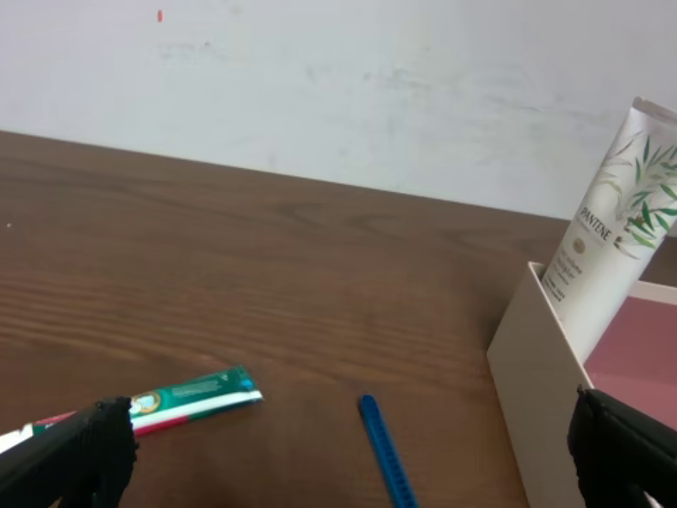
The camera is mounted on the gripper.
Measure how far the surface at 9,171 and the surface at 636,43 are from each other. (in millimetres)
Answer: 714 millimeters.
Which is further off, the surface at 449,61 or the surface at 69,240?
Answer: The surface at 449,61.
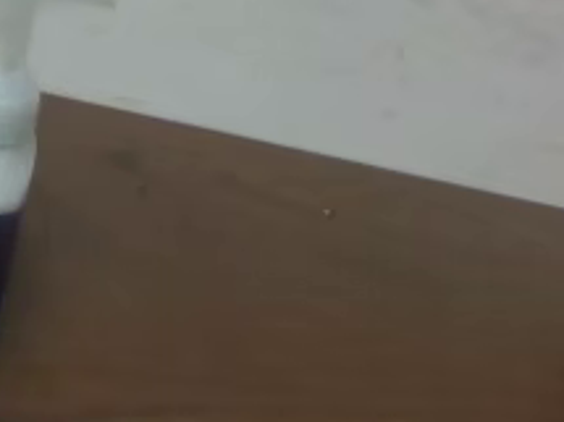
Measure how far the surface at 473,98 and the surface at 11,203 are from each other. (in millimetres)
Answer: 458 millimeters.
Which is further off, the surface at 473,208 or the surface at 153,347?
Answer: The surface at 473,208.
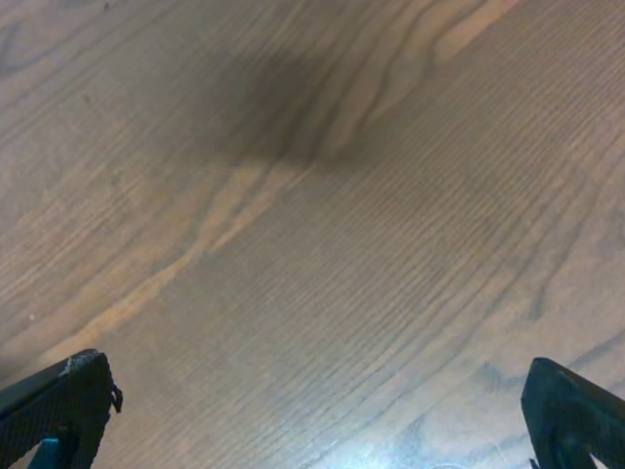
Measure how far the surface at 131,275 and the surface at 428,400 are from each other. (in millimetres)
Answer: 236 millimeters.
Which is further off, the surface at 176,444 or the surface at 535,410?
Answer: The surface at 176,444.
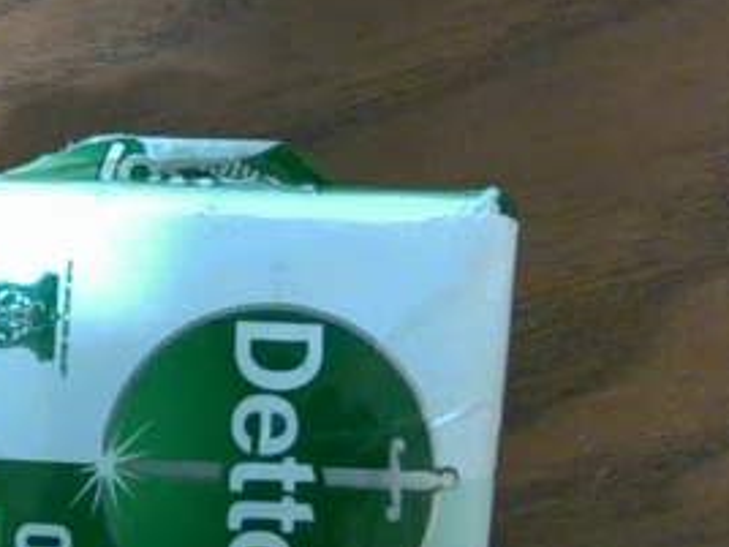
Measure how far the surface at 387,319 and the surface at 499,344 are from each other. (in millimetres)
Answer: 10 millimeters.
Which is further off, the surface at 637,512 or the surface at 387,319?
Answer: The surface at 637,512.
